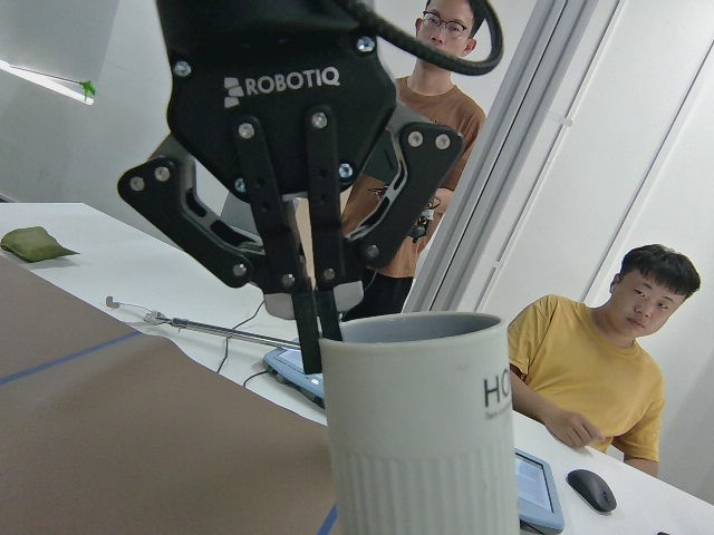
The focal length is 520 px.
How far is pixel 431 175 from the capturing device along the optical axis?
0.616 feet

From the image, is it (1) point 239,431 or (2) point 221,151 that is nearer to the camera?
(2) point 221,151

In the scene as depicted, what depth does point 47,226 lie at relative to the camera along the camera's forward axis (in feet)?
4.416

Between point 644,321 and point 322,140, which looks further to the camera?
point 644,321

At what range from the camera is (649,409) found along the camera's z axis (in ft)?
4.996

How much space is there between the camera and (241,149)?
177 mm

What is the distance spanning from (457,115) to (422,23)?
32.3 cm

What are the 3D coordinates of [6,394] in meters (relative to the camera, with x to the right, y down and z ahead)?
(-0.390, 0.142, 0.569)

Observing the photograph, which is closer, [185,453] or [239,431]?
[185,453]

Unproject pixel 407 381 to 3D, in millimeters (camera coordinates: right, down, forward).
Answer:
(17, 39, 174)

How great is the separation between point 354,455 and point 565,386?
1.465 meters

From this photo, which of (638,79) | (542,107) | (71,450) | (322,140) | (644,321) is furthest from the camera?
(638,79)

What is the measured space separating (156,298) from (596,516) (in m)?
1.027

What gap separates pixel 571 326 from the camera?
1.544m

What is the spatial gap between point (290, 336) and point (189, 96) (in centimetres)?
111.6

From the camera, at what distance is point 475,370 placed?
17.6 cm

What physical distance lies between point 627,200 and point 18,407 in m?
2.413

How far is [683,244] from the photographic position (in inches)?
90.26

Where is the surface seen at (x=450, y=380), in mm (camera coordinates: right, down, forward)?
(31, 39, 173)

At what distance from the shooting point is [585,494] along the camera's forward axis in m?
1.043

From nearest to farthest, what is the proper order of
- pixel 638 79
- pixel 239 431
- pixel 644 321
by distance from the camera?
1. pixel 239 431
2. pixel 644 321
3. pixel 638 79

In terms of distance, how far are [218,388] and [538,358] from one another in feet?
3.560

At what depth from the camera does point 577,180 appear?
7.752 feet
